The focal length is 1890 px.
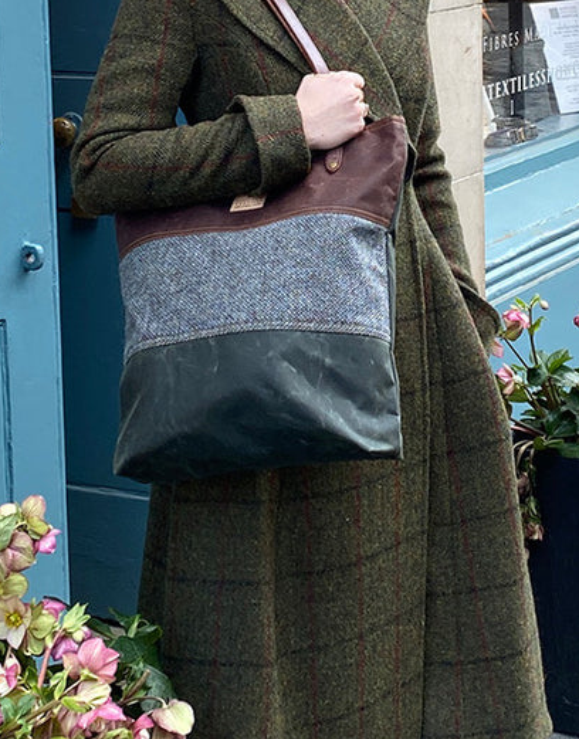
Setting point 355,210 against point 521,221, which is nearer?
point 355,210

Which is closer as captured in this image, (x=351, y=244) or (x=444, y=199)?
(x=351, y=244)

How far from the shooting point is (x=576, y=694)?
425 cm

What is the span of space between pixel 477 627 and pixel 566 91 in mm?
3276

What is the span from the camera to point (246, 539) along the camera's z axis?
2.78m

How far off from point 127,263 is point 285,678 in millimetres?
700

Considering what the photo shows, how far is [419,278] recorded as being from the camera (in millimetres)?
2921

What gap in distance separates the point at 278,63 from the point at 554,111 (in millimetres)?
3310

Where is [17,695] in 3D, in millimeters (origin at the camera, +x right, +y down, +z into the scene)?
(-338, 406, 2339)

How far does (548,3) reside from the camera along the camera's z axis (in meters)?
5.95

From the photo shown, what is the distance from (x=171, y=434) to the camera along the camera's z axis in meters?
2.55

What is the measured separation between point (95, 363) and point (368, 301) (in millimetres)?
1869

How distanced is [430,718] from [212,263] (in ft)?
3.08

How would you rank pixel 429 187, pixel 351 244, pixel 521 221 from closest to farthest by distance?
pixel 351 244 → pixel 429 187 → pixel 521 221

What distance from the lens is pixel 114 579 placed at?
4.48 meters

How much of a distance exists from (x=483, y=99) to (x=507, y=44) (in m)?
0.88

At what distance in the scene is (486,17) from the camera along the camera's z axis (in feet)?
18.0

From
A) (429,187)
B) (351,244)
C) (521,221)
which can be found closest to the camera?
(351,244)

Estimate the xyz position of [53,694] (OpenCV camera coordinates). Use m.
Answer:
(-0.30, 0.41, 2.36)

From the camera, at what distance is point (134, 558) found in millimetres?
4461

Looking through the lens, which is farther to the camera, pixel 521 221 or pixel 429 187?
pixel 521 221

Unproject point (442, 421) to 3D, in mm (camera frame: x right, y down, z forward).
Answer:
(240, 83, 2973)

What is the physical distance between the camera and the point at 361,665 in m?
2.93
